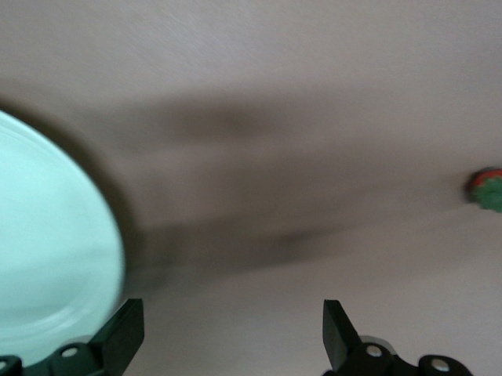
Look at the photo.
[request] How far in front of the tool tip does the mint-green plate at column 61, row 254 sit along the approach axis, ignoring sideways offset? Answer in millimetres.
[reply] 44 millimetres
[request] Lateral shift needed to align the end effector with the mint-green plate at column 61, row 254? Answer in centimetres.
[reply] left: 12.2 centimetres
